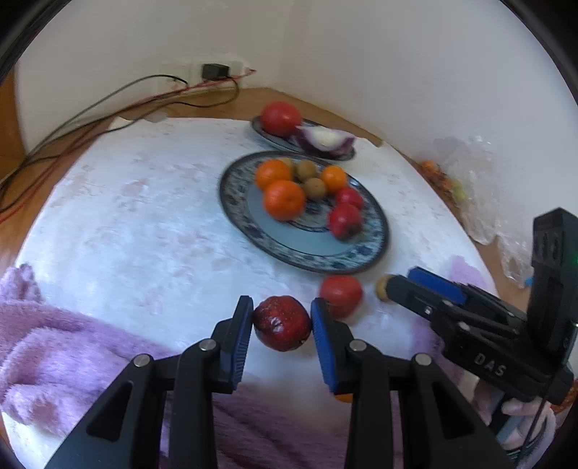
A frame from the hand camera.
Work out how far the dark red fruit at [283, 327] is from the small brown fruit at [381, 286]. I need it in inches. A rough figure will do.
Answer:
Roughly 4 in.
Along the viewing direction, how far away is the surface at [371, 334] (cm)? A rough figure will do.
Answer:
Roughly 15 cm.
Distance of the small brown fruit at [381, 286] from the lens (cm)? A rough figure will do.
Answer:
Roughly 16 cm.
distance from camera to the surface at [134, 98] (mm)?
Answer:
Roughly 323 mm.
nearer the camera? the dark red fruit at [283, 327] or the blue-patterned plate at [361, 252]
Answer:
The dark red fruit.
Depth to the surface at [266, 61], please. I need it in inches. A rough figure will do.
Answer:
Roughly 21 in.
